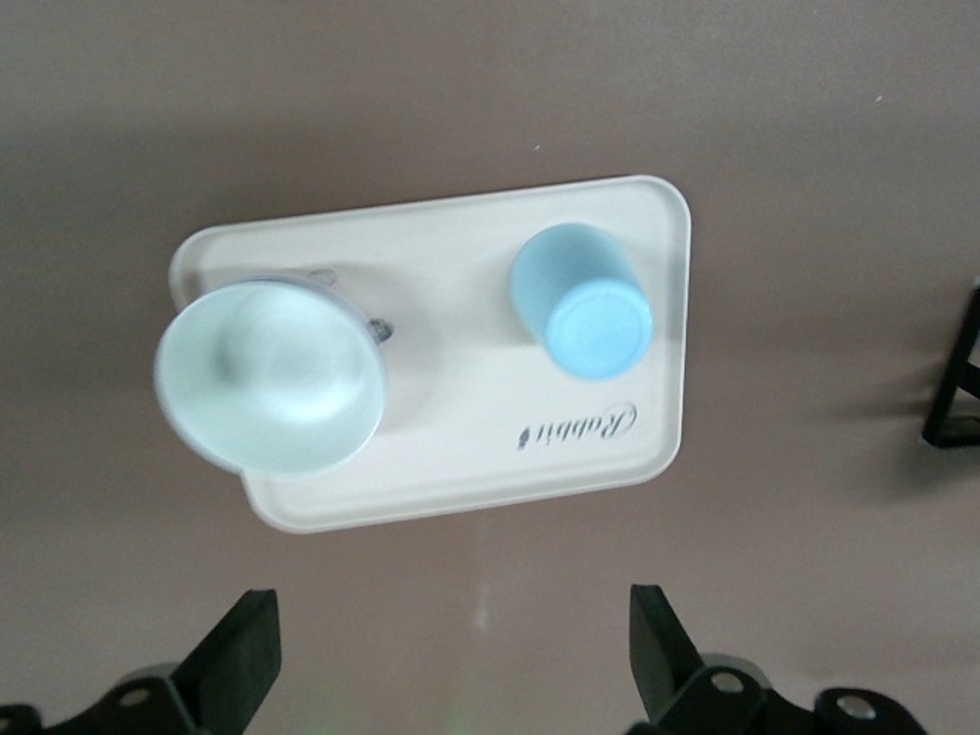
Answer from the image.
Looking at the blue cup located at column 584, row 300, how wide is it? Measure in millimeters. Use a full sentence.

To fit around the blue cup located at column 584, row 300, the fingers should spread 61mm.

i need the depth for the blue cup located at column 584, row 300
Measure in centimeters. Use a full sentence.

The blue cup located at column 584, row 300 lies at roughly 29.1cm from the camera.

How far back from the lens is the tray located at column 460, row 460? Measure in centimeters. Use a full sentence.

From where the picture was taken, the tray located at column 460, row 460 is about 42.9cm away.

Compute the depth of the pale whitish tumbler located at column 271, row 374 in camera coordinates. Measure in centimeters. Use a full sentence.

The pale whitish tumbler located at column 271, row 374 sits 36.6cm from the camera.

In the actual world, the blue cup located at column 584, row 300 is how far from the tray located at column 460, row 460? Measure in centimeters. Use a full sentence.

Between the blue cup located at column 584, row 300 and the tray located at column 460, row 460, the distance is 18.3cm.

